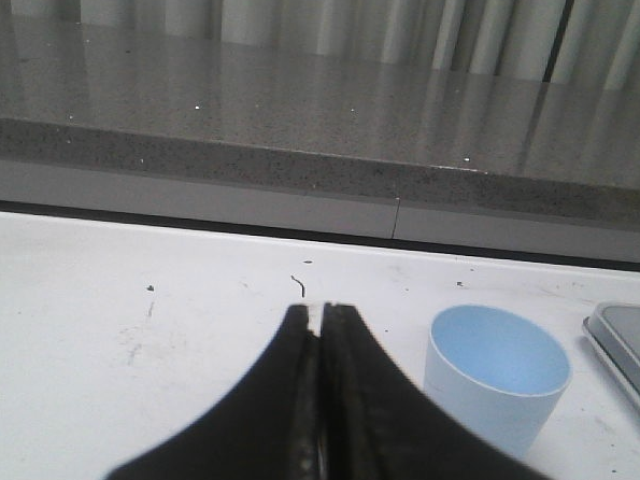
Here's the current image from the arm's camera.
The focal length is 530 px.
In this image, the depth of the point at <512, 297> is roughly 20 inches.
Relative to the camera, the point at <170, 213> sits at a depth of 22 inches.
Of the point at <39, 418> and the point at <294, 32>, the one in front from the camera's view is the point at <39, 418>.
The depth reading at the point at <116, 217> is 22 inches.
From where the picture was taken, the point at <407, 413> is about 3 inches away.
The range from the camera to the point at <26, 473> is 11 inches.
